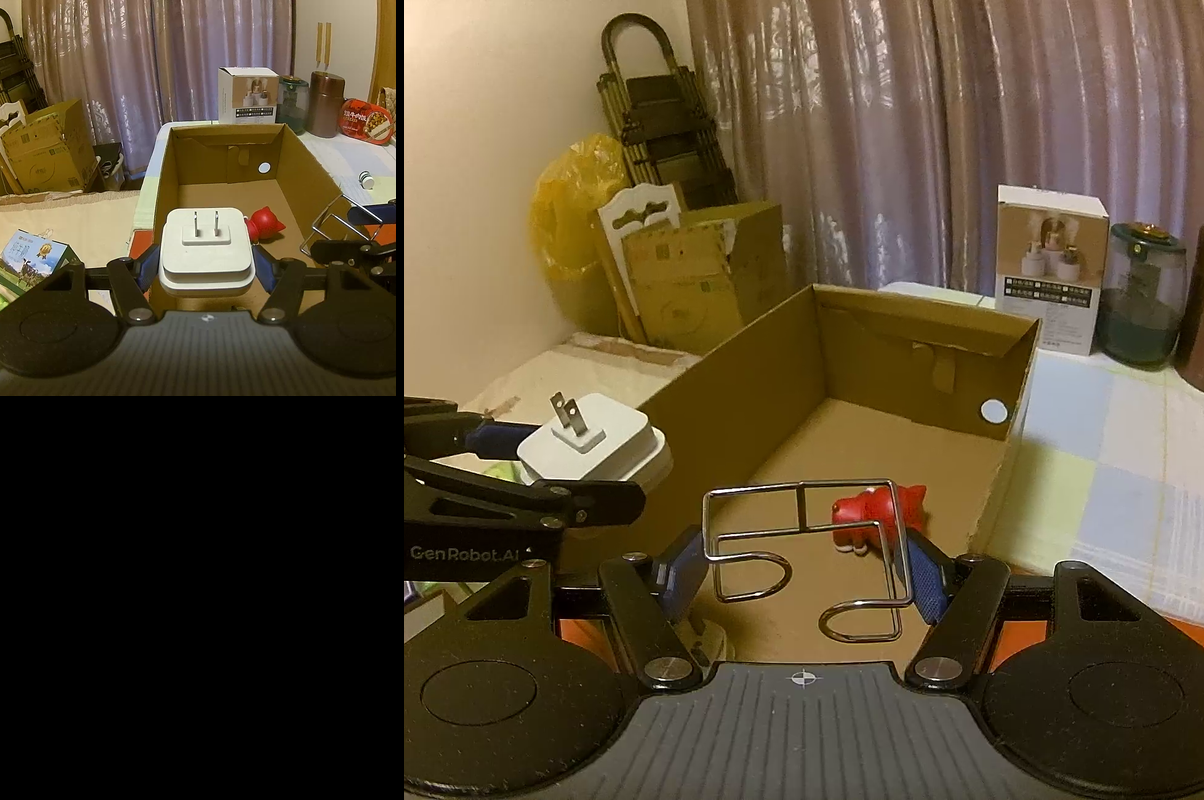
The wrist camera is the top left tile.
The white carton located at (248, 96) is how far from the camera (mm)? Number only.
Answer:
529
Work out how far the white plug adapter located at (206, 250) is from the camera's viewpoint. Report lengths in mm. Number only.
Answer:
130
So which is further, the small white bottle located at (367, 180) or point (198, 247)?
Answer:
small white bottle located at (367, 180)
how far away is point (248, 48) from the camera in this shot
Report lengths in mm. Number only.
Answer:
1176
Of the two, point (165, 101) and point (80, 214), which one is farther back?
Answer:
point (165, 101)
Could you estimate how far point (323, 244) is from the camera (mm)? Number only.
Answer:
146
How far off is point (53, 122) from whoever took this picture (mm)? Number only.
Answer:
796
Tell me the distance between the small white bottle located at (367, 180) and point (80, 214). Report lengths in mm. Number only.
Answer:
956
